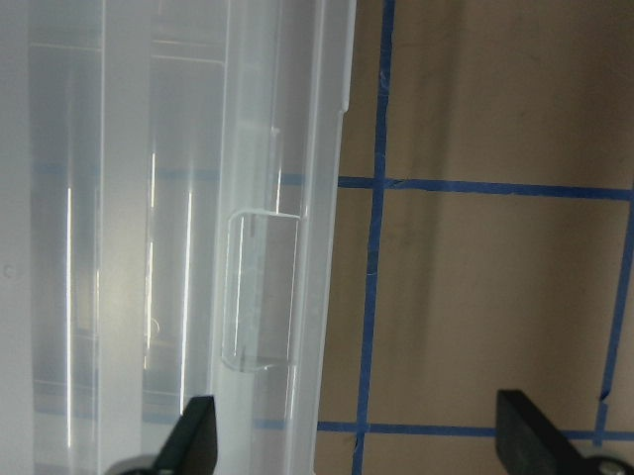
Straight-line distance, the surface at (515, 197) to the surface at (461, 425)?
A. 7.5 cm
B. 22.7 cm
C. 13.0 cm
B
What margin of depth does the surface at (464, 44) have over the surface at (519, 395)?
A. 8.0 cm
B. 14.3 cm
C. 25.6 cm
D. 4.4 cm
C
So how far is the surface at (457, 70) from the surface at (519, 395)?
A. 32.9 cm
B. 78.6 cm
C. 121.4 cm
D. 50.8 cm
A
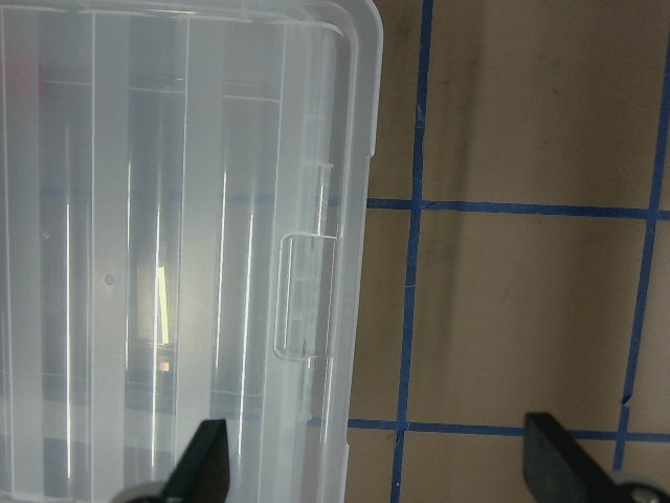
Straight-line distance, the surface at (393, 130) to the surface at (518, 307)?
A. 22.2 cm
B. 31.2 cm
A
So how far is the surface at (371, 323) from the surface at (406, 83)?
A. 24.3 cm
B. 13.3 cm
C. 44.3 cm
A
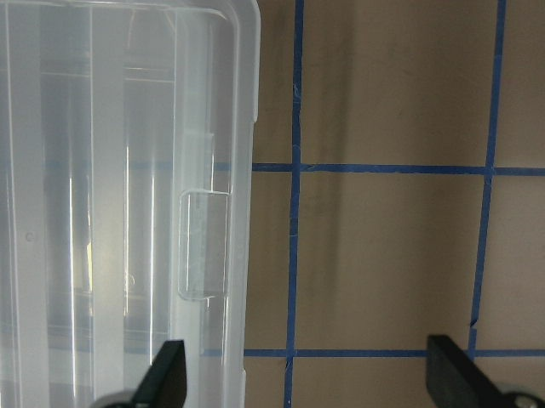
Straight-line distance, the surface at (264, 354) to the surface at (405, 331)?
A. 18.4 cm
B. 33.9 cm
A
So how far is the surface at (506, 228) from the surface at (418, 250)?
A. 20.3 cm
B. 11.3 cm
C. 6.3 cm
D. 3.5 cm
B
